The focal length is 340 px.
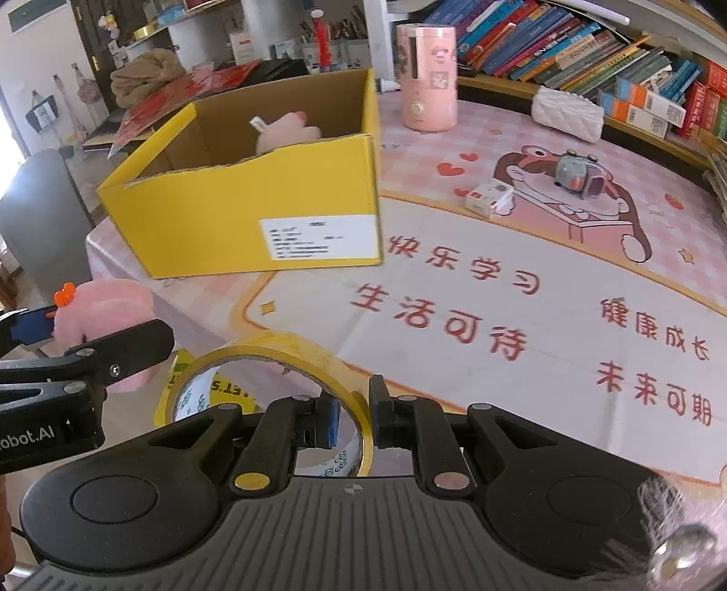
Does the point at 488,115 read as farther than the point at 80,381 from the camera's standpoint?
Yes

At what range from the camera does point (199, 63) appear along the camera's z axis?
0.912 meters

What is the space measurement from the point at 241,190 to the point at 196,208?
0.043 metres

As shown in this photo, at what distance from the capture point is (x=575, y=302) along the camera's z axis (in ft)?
0.765

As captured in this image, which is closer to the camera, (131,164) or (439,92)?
(131,164)

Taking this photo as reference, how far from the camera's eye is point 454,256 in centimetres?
27.9

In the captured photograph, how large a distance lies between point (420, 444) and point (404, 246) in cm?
23.9

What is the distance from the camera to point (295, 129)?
332 millimetres

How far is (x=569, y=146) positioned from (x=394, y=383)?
461mm

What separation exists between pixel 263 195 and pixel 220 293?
0.103 metres

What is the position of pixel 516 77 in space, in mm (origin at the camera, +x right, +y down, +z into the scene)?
(327, -446, 504)

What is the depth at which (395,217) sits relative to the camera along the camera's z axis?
12.59 inches

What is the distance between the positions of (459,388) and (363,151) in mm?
162

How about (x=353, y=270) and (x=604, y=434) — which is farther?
(x=353, y=270)

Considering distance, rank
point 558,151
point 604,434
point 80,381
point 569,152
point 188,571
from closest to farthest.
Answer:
point 188,571
point 80,381
point 604,434
point 569,152
point 558,151

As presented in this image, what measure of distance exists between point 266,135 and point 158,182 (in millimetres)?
160

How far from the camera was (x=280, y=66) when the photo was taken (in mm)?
655

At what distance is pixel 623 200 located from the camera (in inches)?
12.21

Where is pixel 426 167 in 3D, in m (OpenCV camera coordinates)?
(0.089, -0.160, 0.375)

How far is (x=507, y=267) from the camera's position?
264 mm

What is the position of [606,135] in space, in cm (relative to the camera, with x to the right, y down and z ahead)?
(46.1, -30.2, 42.7)

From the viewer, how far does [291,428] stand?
0.259 ft

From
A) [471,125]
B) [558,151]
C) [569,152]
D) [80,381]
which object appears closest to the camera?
[80,381]
